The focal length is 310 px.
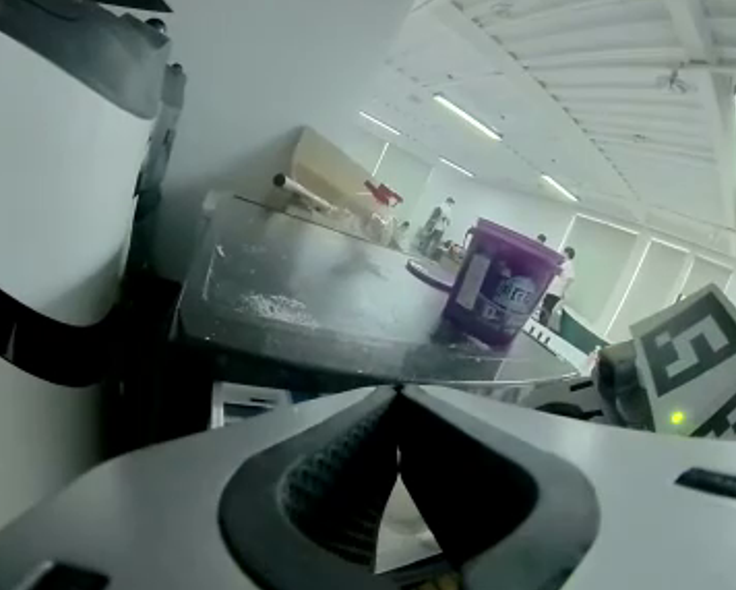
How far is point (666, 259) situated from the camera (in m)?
3.679

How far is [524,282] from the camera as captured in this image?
0.428 meters

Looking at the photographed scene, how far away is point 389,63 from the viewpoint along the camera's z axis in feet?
10.880

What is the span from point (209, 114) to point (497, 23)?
2286 millimetres

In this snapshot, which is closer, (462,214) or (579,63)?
(579,63)

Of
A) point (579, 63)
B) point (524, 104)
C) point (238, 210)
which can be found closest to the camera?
point (238, 210)

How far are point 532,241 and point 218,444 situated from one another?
44.7 cm

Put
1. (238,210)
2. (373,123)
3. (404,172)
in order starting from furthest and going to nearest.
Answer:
(404,172) > (373,123) > (238,210)

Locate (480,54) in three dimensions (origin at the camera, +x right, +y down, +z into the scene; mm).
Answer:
(955, -2035, 2077)

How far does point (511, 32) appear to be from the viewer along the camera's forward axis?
5.915 ft

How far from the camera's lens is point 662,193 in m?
3.029

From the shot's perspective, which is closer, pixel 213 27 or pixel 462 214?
pixel 213 27

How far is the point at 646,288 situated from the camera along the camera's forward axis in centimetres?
390.3

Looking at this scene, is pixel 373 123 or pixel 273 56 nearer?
pixel 273 56

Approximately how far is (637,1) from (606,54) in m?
0.643

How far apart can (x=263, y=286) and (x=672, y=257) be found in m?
5.851

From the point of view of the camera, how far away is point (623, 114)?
6.807ft

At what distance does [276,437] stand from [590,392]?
0.203 meters

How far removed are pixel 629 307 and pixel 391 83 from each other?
5.027 meters

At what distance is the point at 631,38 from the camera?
119.7 centimetres

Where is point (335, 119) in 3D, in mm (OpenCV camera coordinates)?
(-181, -909, 1465)

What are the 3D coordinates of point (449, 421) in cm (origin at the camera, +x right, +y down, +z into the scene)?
(2.1, 3.5, 8.2)

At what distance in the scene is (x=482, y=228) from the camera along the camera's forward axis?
45.7 centimetres
